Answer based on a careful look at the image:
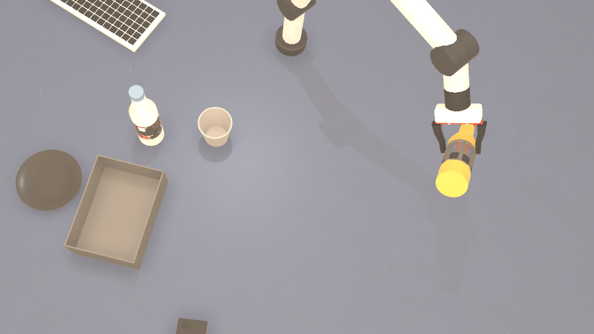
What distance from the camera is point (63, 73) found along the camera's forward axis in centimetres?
153.8

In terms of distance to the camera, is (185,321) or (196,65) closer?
(185,321)

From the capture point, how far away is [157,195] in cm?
139.4

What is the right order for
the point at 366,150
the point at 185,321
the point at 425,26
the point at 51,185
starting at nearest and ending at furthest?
the point at 425,26 → the point at 185,321 → the point at 51,185 → the point at 366,150

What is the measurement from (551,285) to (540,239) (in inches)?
4.26

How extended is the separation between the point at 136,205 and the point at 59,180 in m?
0.187

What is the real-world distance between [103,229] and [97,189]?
0.317 feet

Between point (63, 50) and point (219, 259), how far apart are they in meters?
0.651

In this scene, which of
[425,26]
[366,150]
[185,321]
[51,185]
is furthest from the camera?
[366,150]

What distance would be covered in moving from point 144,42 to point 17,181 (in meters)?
0.454

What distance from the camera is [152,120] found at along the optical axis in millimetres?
1374

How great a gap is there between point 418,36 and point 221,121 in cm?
57.3

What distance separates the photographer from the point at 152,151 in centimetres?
149.2

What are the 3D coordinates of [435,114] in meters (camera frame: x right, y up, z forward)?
(0.272, 0.102, 1.237)

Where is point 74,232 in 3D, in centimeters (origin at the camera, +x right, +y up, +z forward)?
(-48.1, -14.1, 136.7)

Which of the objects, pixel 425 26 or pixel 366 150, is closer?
pixel 425 26

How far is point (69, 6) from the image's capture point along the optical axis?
158.4 cm

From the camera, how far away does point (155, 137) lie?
145.9cm

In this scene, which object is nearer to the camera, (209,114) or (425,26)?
(425,26)

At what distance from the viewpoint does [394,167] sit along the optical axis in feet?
5.013

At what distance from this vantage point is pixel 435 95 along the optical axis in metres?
1.602

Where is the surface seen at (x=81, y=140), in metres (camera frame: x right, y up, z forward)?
(-0.506, 0.063, 1.487)

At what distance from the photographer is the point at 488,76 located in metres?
1.632
